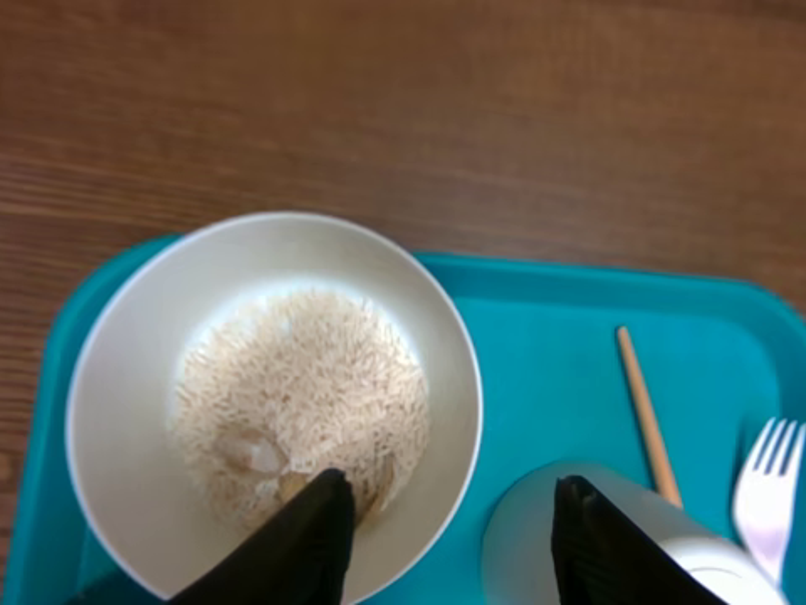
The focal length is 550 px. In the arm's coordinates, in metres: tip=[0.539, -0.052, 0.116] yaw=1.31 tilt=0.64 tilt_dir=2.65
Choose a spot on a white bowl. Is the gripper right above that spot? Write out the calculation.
White bowl: pixel (261, 252)
Spot straight below the gripper: (403, 443)
Offset right in the picture ≈ -0.050 m
Offset up in the picture ≈ 0.064 m
Picture right, in the arm's axes = (cos(yaw), sin(yaw)) = (cos(1.31), sin(1.31)) = (0.258, 0.966)
Picture up, in the arm's axes = (-sin(yaw), cos(yaw)) = (-0.966, 0.258)
Move = offset right * picture right + offset up * picture up = -0.050 * (0.258, 0.966) + 0.064 * (-0.966, 0.258) = (-0.075, -0.032) m
Goal = tip + move = (0.539, -0.052) + (-0.075, -0.032) = (0.464, -0.084) m
Length of the move = sqrt((-0.075)^2 + (-0.032)^2) = 0.082 m
Lined up (within 0.02 m)? 0.082 >= 0.02, so no
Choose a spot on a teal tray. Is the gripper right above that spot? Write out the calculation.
Teal tray: pixel (734, 363)
Spot straight below the gripper: (403, 443)
Offset right in the picture ≈ 0.145 m
Offset up in the picture ≈ 0.031 m
Picture right, in the arm's axes = (cos(yaw), sin(yaw)) = (cos(1.31), sin(1.31)) = (0.258, 0.966)
Picture up, in the arm's axes = (-sin(yaw), cos(yaw)) = (-0.966, 0.258)
Move = offset right * picture right + offset up * picture up = 0.145 * (0.258, 0.966) + 0.031 * (-0.966, 0.258) = (0.007, 0.148) m
Goal = tip + move = (0.539, -0.052) + (0.007, 0.148) = (0.546, 0.096) m
Length of the move = sqrt(0.007^2 + 0.148^2) = 0.148 m
Lined up (within 0.02 m)? 0.148 >= 0.02, so no
